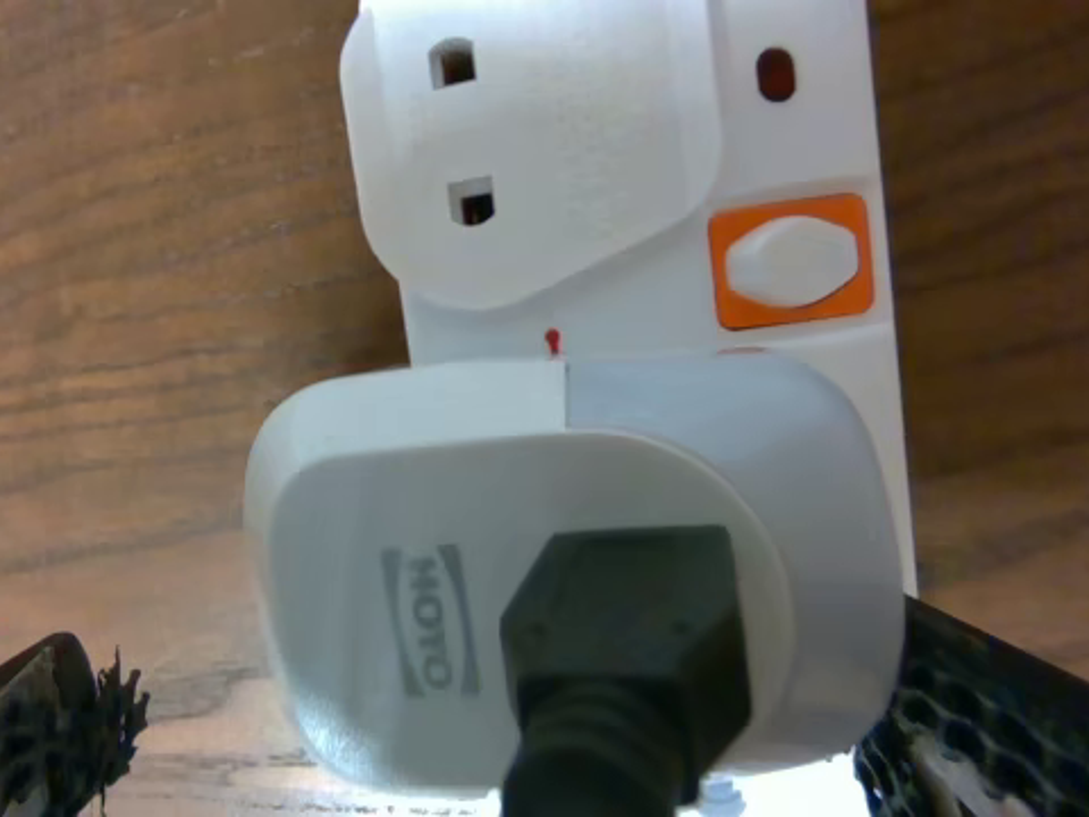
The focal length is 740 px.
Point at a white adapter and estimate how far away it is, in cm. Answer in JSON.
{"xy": [613, 148], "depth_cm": 9.3}
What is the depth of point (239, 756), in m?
0.15
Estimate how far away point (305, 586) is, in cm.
8.0
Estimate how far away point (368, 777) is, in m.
0.08
